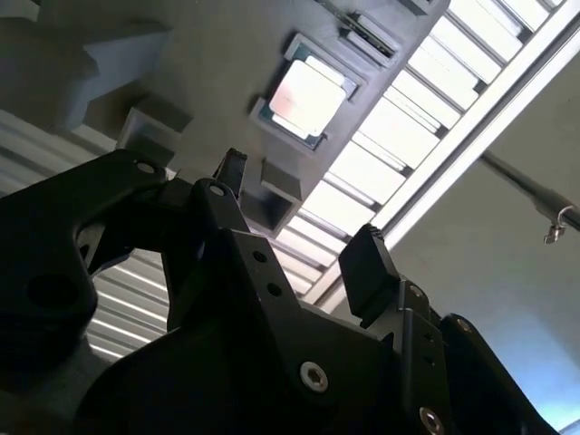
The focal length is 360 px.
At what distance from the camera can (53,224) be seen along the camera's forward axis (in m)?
0.069

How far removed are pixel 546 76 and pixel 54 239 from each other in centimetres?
31.9

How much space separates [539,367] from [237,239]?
2265 mm

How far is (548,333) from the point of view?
1.657m

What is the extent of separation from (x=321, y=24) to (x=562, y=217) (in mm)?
372

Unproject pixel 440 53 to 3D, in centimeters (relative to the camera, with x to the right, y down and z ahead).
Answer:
(10.7, -11.5, 25.1)

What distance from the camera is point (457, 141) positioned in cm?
28.3

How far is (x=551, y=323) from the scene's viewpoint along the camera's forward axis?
1623 mm

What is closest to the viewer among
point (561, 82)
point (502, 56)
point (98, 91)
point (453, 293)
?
point (98, 91)

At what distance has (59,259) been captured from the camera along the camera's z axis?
0.206ft

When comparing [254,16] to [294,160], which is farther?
[294,160]

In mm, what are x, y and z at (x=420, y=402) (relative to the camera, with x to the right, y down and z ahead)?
(26, 36, 70)

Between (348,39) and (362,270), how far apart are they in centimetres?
17.1

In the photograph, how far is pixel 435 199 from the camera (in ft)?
1.008

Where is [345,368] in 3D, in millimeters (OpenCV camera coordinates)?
(12, 32, 77)

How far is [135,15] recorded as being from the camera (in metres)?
0.227

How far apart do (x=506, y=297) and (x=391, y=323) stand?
1709 millimetres

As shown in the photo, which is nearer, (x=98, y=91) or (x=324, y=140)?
(x=98, y=91)

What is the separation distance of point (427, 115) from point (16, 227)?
0.889ft

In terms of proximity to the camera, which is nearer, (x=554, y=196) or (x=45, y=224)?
(x=45, y=224)

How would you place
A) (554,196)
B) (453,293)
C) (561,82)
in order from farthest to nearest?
(453,293) > (561,82) > (554,196)

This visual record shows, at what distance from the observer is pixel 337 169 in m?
0.292

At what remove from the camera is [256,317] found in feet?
0.229
